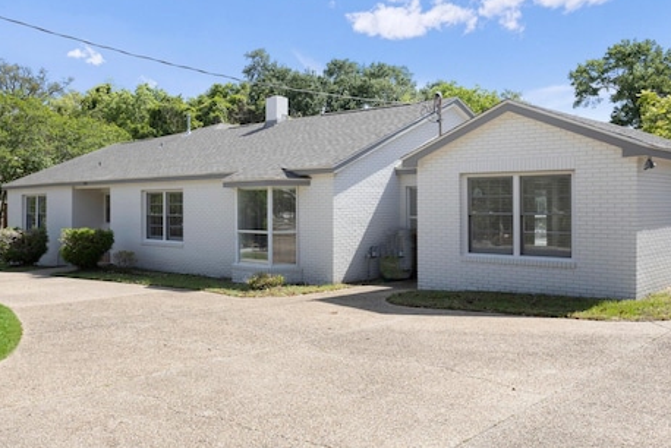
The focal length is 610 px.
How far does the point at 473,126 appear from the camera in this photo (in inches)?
474

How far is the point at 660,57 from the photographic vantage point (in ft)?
157

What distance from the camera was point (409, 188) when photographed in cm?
1576

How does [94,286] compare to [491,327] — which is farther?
[94,286]

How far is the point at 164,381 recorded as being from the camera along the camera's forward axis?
20.2ft

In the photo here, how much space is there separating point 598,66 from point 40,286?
46.8 m

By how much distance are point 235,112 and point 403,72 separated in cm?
1522

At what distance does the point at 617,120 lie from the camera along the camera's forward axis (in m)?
48.5

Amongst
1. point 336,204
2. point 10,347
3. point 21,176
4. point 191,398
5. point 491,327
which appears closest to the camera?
point 191,398

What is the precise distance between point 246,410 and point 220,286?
922 cm

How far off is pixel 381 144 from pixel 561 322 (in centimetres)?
696

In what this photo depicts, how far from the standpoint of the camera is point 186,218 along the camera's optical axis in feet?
55.2

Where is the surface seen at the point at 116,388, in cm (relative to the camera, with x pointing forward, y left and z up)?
(589, 216, -162)

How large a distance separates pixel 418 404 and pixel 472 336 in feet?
10.4

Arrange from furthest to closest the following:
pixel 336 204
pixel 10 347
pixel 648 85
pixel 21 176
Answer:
1. pixel 648 85
2. pixel 21 176
3. pixel 336 204
4. pixel 10 347

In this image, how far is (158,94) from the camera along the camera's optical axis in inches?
2121

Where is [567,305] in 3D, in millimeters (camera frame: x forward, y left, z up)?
(10427, -3869, -1363)

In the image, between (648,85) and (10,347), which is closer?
(10,347)

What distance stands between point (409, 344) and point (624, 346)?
258cm

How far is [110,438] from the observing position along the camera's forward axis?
178 inches

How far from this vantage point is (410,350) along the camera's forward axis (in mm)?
7512

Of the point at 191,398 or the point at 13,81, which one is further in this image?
the point at 13,81

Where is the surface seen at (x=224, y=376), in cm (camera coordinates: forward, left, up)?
(631, 116, -160)
